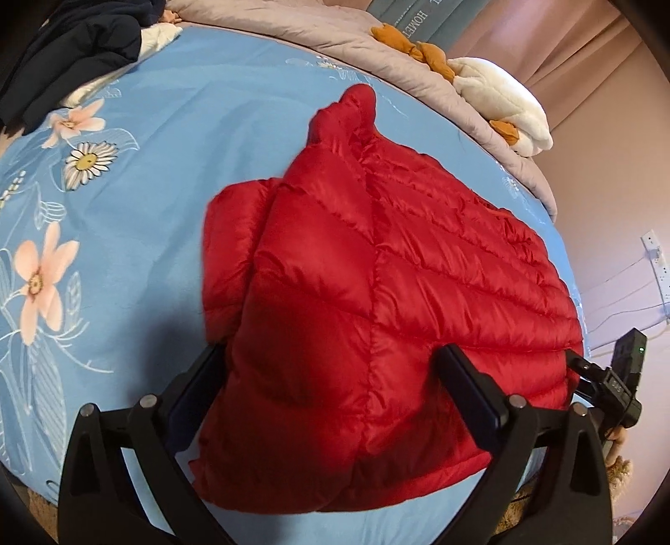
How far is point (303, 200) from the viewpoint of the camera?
0.310ft

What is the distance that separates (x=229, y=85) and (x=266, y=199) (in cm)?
26.0

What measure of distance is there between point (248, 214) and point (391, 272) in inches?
2.77

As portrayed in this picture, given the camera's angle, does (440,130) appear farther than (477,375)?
Yes

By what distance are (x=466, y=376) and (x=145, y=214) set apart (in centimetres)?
21.1

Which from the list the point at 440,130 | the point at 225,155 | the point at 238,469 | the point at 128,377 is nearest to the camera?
the point at 238,469

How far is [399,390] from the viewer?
88 mm

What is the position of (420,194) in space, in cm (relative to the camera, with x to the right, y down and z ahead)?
(5.3, -5.0, 15.0)

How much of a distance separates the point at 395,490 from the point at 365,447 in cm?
2.9

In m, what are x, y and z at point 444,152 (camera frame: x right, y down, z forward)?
(0.202, -0.225, 0.409)

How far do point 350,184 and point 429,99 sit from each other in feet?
2.020

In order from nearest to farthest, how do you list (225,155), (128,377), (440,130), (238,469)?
(238,469) → (128,377) → (225,155) → (440,130)

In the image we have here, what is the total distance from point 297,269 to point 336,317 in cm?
2.0

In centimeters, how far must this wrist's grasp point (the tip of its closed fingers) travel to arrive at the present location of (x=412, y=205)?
8.7

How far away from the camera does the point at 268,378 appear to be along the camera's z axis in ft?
0.254

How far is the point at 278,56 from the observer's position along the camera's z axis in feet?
1.107

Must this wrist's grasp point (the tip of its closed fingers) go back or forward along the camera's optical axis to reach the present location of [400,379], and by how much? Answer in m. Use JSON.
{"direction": "back", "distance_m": 0.041}

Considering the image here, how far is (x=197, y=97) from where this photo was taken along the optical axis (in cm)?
21.3

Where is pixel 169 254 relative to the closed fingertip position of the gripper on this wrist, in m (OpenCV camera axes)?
(-0.109, -0.048, 0.012)

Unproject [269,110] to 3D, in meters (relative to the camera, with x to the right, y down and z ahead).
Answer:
(-0.077, -0.192, 0.249)

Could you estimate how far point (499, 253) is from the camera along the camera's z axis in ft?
0.550

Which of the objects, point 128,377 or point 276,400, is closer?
point 276,400

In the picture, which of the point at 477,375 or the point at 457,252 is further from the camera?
the point at 457,252

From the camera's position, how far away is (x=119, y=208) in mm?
134

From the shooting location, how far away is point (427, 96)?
1.668ft

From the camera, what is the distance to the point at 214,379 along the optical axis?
87 millimetres

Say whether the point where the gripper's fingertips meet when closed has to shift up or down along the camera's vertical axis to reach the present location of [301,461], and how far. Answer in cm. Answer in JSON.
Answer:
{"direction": "down", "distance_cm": 2.8}
